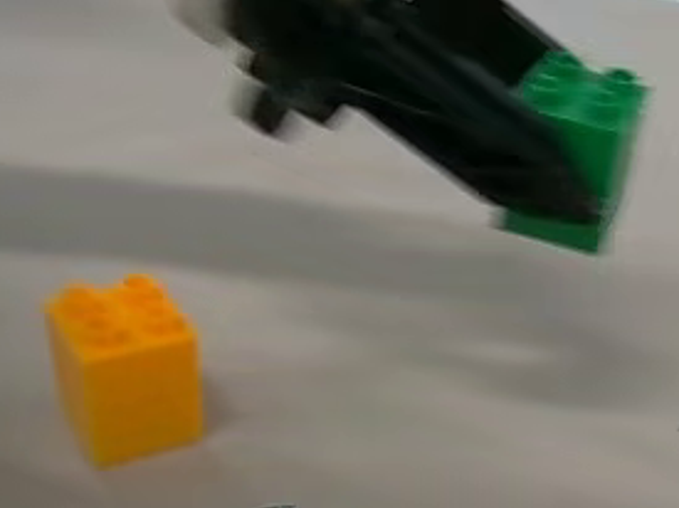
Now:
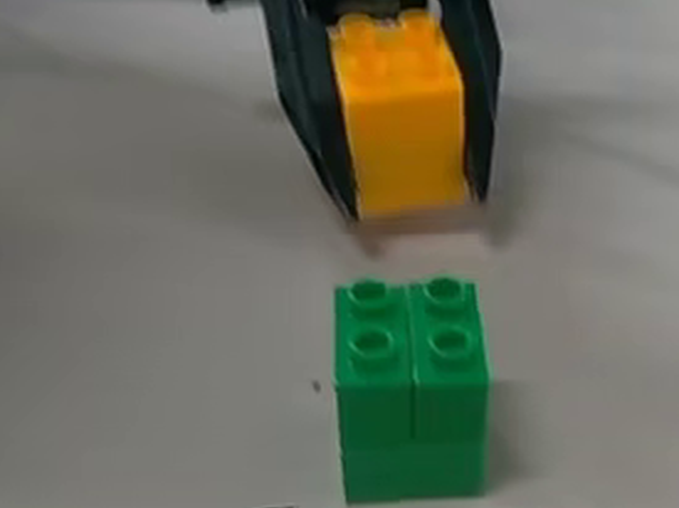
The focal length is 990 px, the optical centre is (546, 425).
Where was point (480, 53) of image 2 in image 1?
moved
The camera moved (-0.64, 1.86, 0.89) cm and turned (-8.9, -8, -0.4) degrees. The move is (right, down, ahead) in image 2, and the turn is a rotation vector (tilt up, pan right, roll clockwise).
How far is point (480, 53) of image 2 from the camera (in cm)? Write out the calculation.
Match in image 1: it moved, so can't triangulate
Depth by eye: about 26.8 cm
